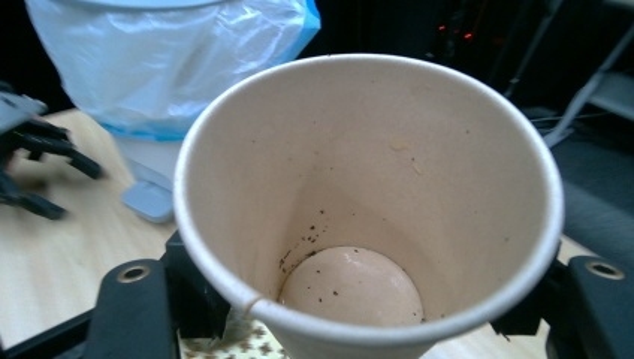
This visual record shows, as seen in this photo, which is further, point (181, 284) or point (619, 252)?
point (619, 252)

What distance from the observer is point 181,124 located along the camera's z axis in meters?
0.277

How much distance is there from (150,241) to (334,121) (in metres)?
0.336

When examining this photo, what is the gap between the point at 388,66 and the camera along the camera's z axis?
9.3cm

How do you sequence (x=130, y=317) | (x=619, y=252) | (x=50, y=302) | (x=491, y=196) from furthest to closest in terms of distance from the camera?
(x=619, y=252) → (x=50, y=302) → (x=491, y=196) → (x=130, y=317)

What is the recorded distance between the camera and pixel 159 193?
380mm

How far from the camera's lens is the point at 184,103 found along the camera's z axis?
0.870ft

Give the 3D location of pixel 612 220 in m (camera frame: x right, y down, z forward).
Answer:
(1.232, 0.172, 1.344)

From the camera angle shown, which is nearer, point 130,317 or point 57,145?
point 130,317

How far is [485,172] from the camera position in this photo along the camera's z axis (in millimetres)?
83

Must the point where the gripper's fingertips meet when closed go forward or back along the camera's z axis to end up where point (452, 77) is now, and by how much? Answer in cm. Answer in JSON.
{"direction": "back", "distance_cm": 2.8}

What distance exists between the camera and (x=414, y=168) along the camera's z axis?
10.7cm

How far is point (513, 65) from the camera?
6.087 feet

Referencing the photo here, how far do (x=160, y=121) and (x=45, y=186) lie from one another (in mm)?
266

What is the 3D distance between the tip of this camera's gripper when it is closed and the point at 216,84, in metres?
0.191

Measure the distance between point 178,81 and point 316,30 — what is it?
0.423 ft

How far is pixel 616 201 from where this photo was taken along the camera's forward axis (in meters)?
1.429

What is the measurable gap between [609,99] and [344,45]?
4.215 ft

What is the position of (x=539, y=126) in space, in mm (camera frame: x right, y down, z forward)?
(1233, -293, 1786)

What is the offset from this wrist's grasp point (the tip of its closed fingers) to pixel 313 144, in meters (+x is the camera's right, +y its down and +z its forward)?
(-0.010, -0.018, -0.001)

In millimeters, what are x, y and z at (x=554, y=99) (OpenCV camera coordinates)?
(1367, -459, 1855)

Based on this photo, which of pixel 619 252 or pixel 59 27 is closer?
pixel 59 27

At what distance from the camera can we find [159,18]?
8.62 inches

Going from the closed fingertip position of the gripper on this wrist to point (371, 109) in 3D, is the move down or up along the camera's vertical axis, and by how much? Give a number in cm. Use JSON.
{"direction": "up", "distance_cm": 2.8}

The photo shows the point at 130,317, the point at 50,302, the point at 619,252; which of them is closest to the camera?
the point at 130,317

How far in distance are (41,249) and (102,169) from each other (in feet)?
0.391

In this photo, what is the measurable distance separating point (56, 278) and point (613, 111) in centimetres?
204.5
